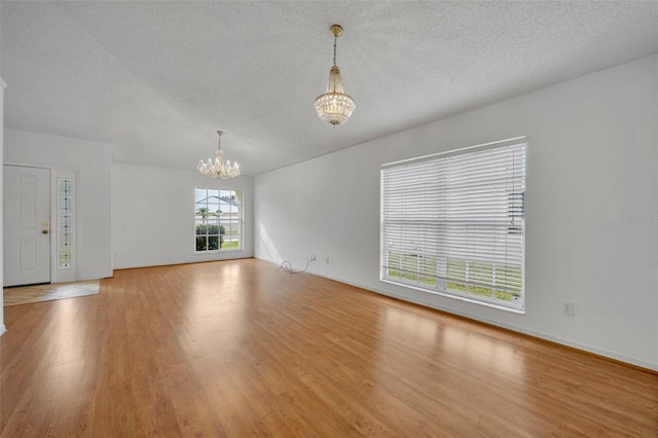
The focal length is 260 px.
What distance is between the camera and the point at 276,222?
25.1 feet

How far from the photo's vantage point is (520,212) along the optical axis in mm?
3068

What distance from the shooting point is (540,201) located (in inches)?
115

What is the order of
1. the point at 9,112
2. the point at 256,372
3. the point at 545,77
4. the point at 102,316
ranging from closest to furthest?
the point at 256,372, the point at 545,77, the point at 102,316, the point at 9,112

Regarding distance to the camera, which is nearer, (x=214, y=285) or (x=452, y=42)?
(x=452, y=42)

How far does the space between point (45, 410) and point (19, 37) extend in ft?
11.8

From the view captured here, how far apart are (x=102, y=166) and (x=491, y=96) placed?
23.3ft

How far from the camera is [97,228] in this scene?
5488 millimetres

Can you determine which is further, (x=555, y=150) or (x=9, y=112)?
(x=9, y=112)

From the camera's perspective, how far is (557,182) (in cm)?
280

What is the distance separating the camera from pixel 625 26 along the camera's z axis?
6.69 feet

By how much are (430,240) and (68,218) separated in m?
6.87

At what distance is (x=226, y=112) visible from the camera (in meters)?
4.18

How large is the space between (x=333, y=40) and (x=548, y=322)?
3645 mm

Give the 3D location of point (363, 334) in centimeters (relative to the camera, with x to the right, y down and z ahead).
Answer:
(39, 131, 300)

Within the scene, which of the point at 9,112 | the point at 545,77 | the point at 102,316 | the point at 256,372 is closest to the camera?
the point at 256,372

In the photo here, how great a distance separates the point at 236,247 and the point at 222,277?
113 inches

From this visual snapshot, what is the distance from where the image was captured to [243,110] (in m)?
4.08

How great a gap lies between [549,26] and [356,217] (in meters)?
3.62

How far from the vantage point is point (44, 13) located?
2.54 m

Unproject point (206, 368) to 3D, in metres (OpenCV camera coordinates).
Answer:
(-1.06, 1.29, 2.29)

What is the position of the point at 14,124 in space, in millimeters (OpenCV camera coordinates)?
(-5508, -1650, 4637)

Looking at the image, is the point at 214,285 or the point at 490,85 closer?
the point at 490,85
